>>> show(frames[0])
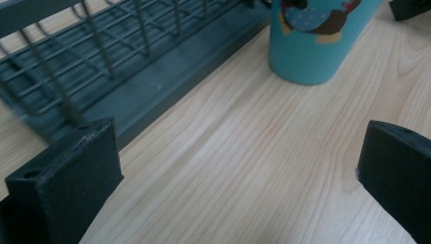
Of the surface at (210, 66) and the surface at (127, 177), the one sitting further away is the surface at (210, 66).
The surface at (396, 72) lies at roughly 8.5 in from the camera.
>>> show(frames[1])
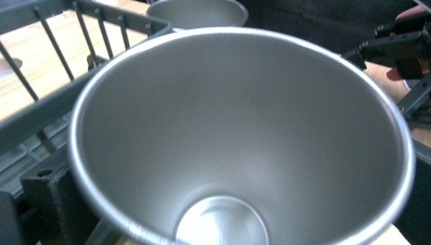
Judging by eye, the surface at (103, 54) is 11.7 in from the camera.
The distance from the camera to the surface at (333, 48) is 41.0 in.
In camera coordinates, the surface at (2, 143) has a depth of 2.8 in.
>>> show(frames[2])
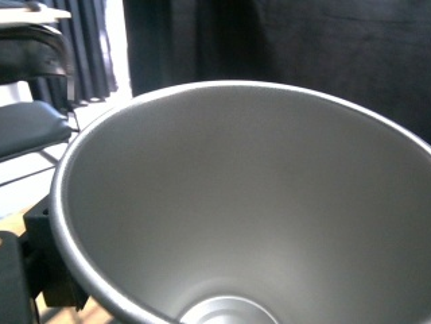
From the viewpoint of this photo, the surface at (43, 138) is 38.0 in away.
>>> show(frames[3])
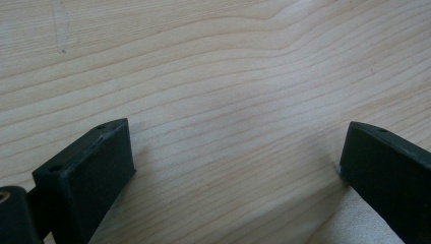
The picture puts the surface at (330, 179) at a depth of 3.9 in.
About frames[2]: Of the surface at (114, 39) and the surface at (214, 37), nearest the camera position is the surface at (214, 37).
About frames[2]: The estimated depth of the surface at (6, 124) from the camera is 39.3 in.
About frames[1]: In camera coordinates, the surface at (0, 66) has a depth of 11.3 in.
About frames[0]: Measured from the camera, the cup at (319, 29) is 6.3 in away.
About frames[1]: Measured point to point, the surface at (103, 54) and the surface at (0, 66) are 4.8 in apart.
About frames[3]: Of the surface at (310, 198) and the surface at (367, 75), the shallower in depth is the surface at (310, 198).
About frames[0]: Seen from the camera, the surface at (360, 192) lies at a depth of 6.0 in.
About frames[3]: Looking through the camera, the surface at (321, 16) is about 5.6 in away.
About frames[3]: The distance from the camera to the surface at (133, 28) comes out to 5.3 in.
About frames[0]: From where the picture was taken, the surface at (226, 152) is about 6.6 in away.
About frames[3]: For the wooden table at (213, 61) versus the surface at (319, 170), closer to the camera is the surface at (319, 170).
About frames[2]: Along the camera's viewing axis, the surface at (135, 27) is 50.8 in out.
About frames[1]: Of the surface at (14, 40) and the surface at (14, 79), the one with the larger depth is the surface at (14, 40).
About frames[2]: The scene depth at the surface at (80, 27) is 77.5 in.
